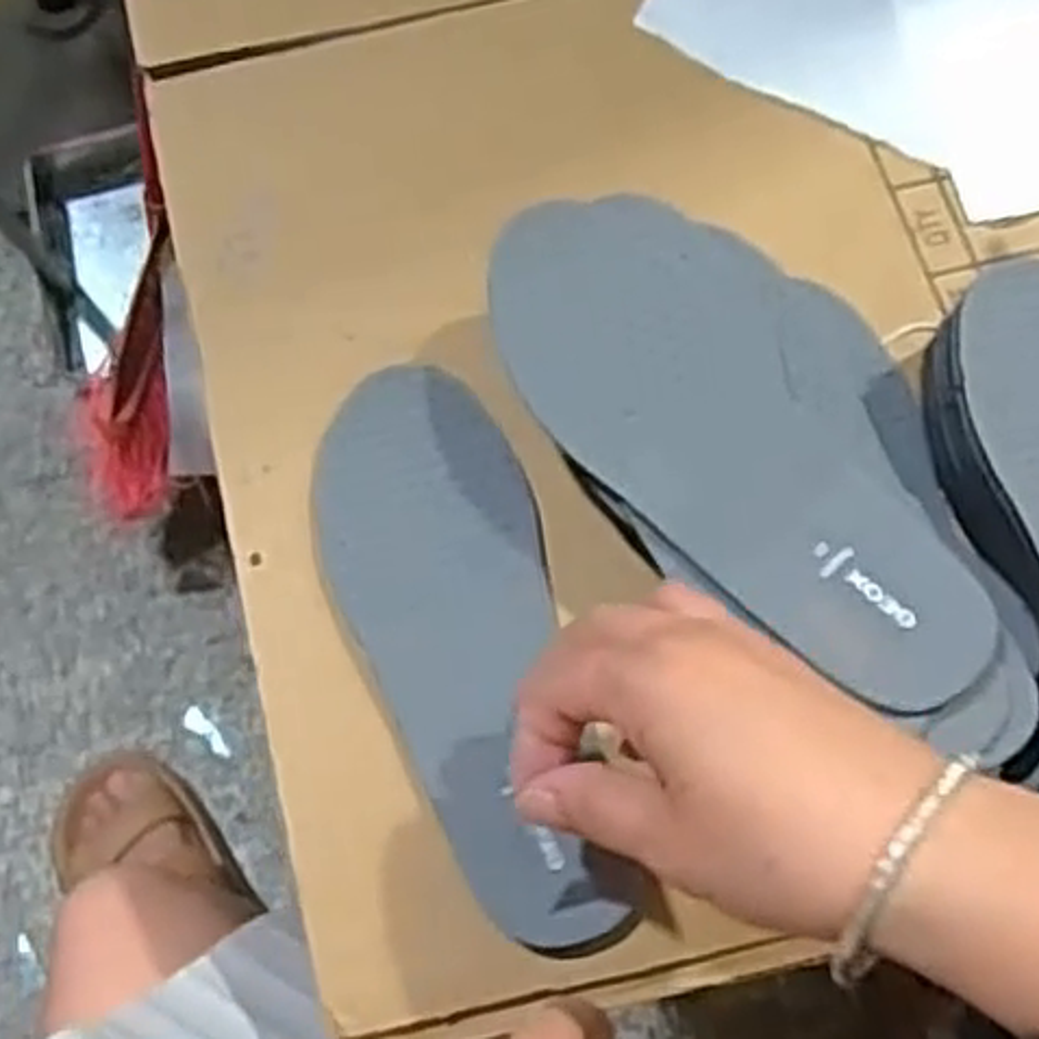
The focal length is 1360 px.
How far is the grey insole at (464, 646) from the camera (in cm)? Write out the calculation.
Opposite edges: (372, 374), (567, 954)
Physical span: about 20.2 cm
Span in pixels = sqrt((567 - 372)^2 + (954 - 374)^2) = 612 px
Depth = focal length * physical span / span in pixels = 1360 * 20.2 / 612 = 44.9 cm
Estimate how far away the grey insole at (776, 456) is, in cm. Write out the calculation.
Opposite edges: (513, 219), (994, 661)
Physical span: about 20.7 cm
Span in pixels = sqrt((994 - 513)^2 + (661 - 219)^2) = 653 px
Depth = focal length * physical span / span in pixels = 1360 * 20.7 / 653 = 43.1 cm
